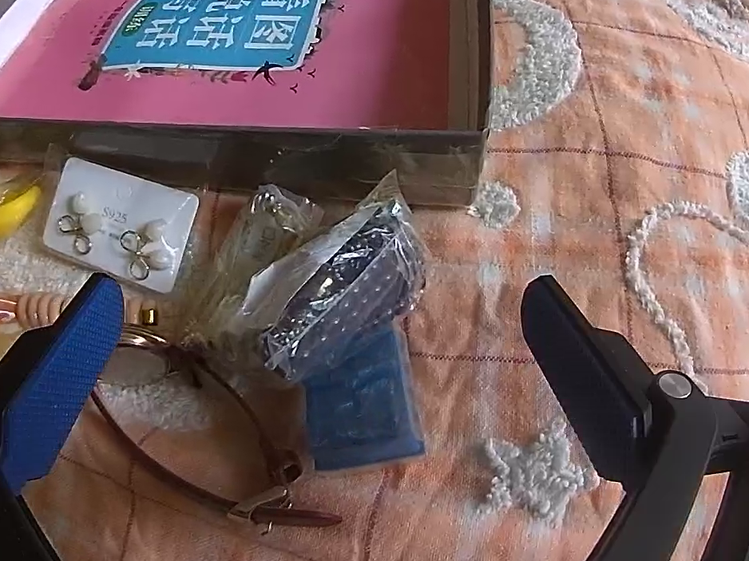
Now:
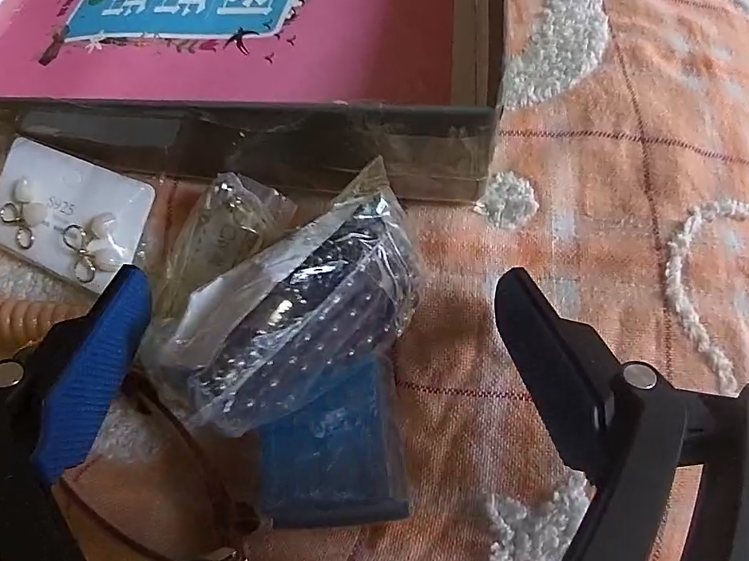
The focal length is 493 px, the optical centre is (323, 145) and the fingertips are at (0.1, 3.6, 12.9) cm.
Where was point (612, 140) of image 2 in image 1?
[581, 154]
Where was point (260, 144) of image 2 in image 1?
[295, 160]
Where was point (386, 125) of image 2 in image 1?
[399, 145]
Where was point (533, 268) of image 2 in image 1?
[516, 258]
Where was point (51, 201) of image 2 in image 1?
[105, 211]
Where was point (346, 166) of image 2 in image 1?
[367, 178]
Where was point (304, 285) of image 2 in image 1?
[342, 266]
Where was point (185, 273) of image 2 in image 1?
[234, 267]
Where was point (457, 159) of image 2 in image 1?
[454, 171]
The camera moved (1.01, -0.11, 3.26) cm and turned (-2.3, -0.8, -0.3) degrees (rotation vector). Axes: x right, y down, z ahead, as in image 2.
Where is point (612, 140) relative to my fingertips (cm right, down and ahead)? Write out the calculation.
In image 1: (581, 154)
Lens distortion: too large to triangulate
Depth ≈ 13.4 cm
Right of the camera ≈ 9.0 cm
Down from the camera ≈ -0.2 cm
Offset = (right, down, depth) - fingertips = (9.0, -0.2, 13.4) - (0.1, 3.6, 12.9) = (8.9, -3.8, 0.5) cm
Would closing now pinch that exact spot? no
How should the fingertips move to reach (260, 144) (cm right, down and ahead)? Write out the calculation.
In image 1: (295, 160)
Lens distortion: small
Corrected for the turn = (295, 160) rotated by (2.3, 0.8, 0.3) degrees = (302, 140)
Shift in x = 302 - 260 = 42 px
Pixels from centre = 302 - 323 = -21 px
Depth = (focal length × move right - pixels from centre × move ahead) / shift = (493 × 1.01 - (-21) × 3.26) / 42 = (497.93 - (-68.46)) / 42 = 566.39 / 42 = 13.5 cm
Right of the camera = (x - centre x) × depth / focal length = (260 - 323) × 13.5 / 493 = -1.7 cm
Down from the camera = (y - centre y) × depth / focal length = (144 - 145) × 13.5 / 493 = 0.0 cm
Offset = (right, down, depth) - fingertips = (-1.7, 0.0, 13.5) - (0.1, 3.6, 12.9) = (-1.8, -3.6, 0.6) cm
Would closing now pinch that exact spot? no
